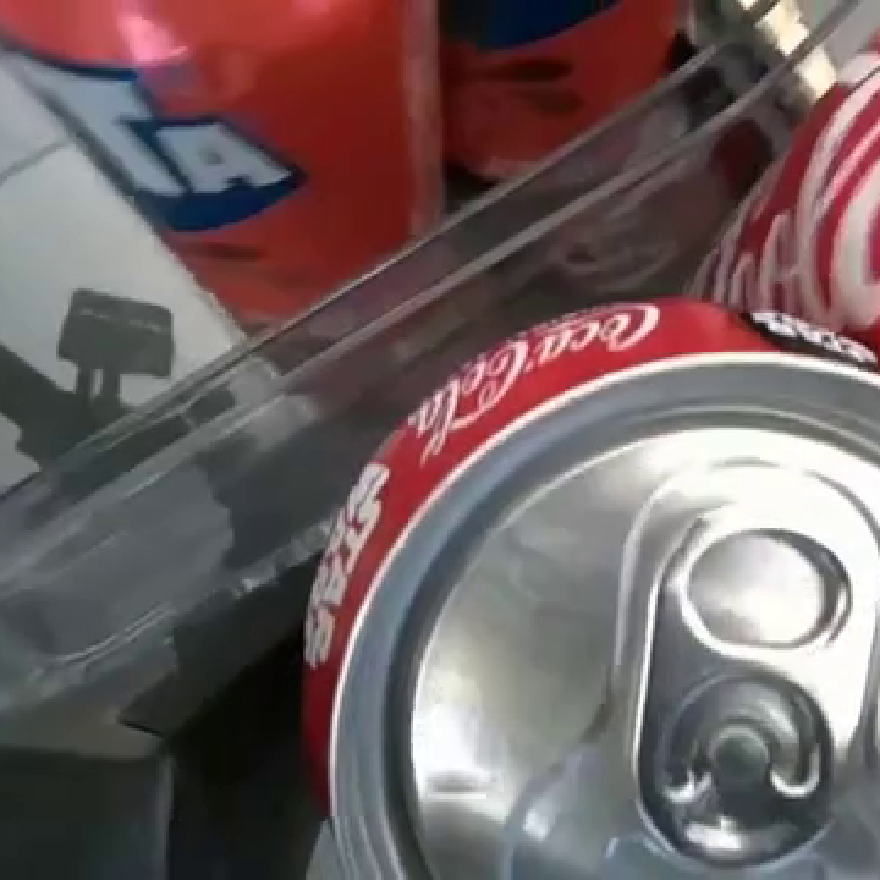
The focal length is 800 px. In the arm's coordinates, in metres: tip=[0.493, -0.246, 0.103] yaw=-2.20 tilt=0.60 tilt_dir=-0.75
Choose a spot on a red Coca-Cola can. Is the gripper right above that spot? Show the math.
Red Coca-Cola can: pixel (722, 641)
Spot straight below the gripper: (612, 580)
Gap right in the image ~ 0.001 m
Gap up in the image ~ -0.008 m
Image right, in the arm's axes = (cos(yaw), sin(yaw)) = (cos(-2.20), sin(-2.20)) = (-0.589, -0.808)
Image up, in the arm's axes = (-sin(yaw), cos(yaw)) = (0.808, -0.589)
Move = gap right * image right + gap up * image up = 0.001 * (-0.589, -0.808) + (-0.008) * (0.808, -0.589) = (-0.007, 0.004) m
Goal = tip + move = (0.493, -0.246) + (-0.007, 0.004) = (0.486, -0.242) m
Distance to move = sqrt((-0.007)**2 + 0.004**2) = 0.008 m
Lined up (within 0.02 m)? 0.008 < 0.02, so yes
